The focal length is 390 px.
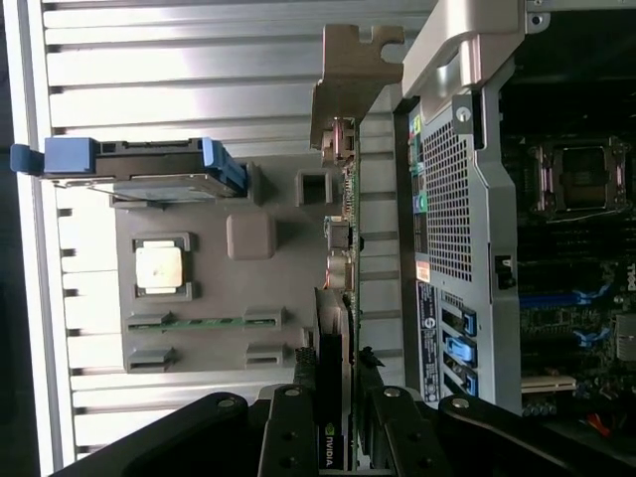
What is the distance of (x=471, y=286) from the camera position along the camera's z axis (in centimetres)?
25.6

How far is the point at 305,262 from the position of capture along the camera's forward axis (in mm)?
391

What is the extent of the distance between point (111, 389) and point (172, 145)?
11.43 inches

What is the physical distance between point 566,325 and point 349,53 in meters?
0.39

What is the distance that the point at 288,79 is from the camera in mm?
387

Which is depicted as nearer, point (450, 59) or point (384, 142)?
point (450, 59)

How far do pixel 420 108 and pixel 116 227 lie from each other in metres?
0.31

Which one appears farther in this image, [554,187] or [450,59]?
[554,187]

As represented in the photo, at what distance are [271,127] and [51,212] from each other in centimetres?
23.6

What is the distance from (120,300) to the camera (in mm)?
385

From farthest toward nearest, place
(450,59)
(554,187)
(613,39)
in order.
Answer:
1. (554,187)
2. (613,39)
3. (450,59)

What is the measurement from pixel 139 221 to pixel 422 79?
0.29 metres

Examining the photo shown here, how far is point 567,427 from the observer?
1.226 ft

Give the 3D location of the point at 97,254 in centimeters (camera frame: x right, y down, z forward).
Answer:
(-22.0, 1.2, 39.0)

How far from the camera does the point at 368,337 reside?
15.68 inches

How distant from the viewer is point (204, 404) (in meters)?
0.10

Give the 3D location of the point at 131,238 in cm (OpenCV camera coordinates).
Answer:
(-17.9, -0.5, 37.6)

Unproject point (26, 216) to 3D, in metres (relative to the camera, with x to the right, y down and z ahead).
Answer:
(-0.291, -0.027, 0.386)

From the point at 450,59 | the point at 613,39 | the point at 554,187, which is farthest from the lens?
the point at 554,187

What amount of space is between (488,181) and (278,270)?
0.727 ft

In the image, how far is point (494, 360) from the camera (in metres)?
0.23

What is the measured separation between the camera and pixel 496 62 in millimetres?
227
